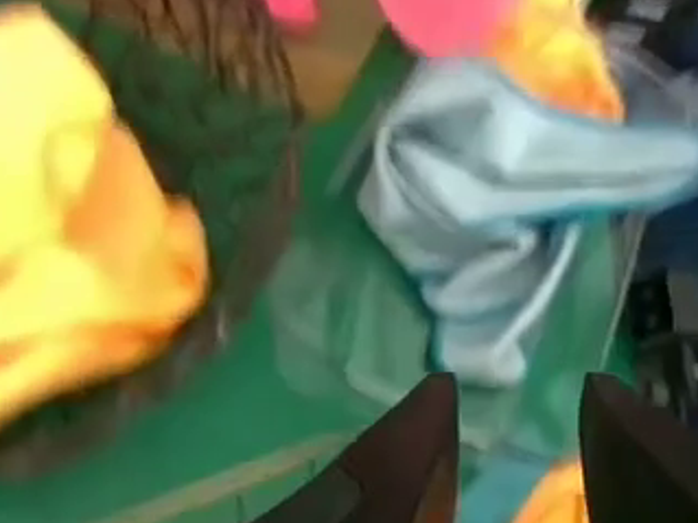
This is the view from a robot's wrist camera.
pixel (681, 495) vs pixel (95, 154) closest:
Pixel (681, 495).
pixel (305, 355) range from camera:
403mm.
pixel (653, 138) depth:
397mm.
